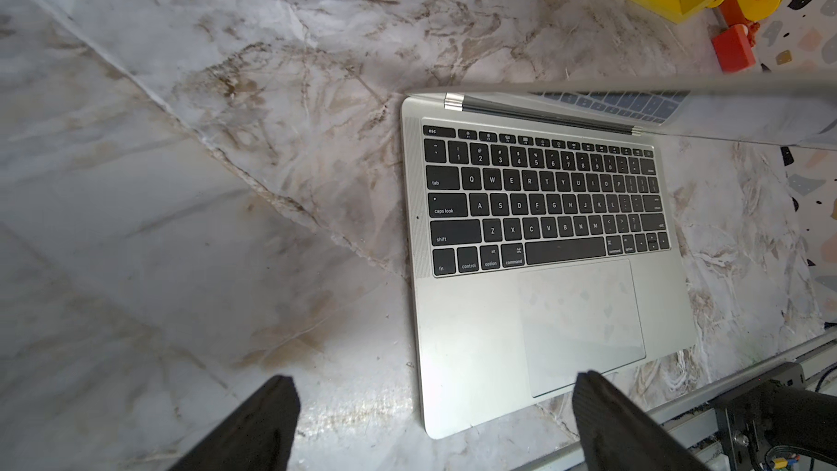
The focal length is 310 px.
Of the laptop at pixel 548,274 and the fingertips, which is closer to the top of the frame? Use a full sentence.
The laptop at pixel 548,274 is nearer the top of the frame than the fingertips.

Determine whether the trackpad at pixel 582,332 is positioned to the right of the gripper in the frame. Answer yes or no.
Yes.

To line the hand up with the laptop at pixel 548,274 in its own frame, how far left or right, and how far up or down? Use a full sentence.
Aligning the claw with the laptop at pixel 548,274 in the gripper's own frame takes 9.0 centimeters right and 6.6 centimeters down.

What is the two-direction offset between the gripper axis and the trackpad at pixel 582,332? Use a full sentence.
To center the trackpad at pixel 582,332 on the tool axis, the gripper moves 12.0 centimeters right and 10.9 centimeters down.

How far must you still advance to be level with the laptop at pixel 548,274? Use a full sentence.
The axial distance from the jaws to the laptop at pixel 548,274 is 14.0 centimeters.

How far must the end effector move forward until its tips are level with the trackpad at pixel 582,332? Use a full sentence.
Projected onto the approach axis, the distance from the fingertips to the trackpad at pixel 582,332 comes to 12.5 centimeters.

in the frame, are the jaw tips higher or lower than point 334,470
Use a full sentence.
In the frame, the jaw tips appear higher than point 334,470.

